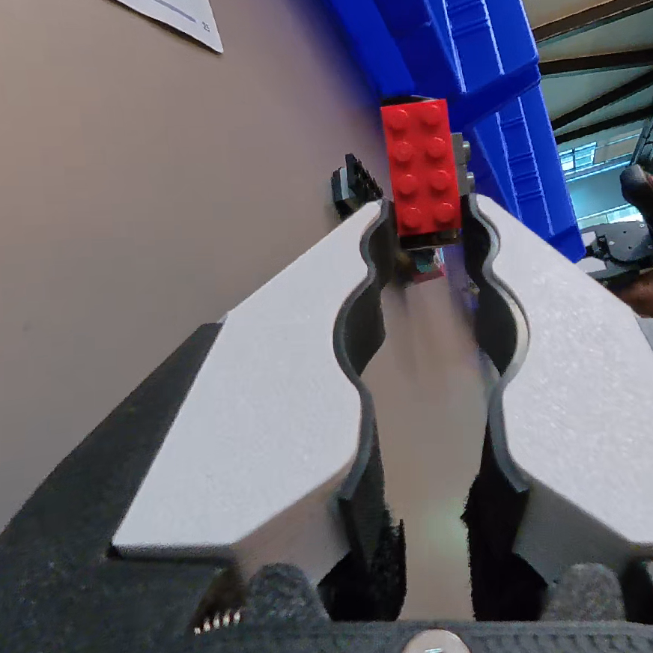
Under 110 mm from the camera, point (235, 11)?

No

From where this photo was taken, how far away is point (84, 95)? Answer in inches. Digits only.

5.5

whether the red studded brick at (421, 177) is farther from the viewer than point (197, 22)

No

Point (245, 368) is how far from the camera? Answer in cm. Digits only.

9.1

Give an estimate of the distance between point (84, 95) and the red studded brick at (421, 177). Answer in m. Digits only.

0.076

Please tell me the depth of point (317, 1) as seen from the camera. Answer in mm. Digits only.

307

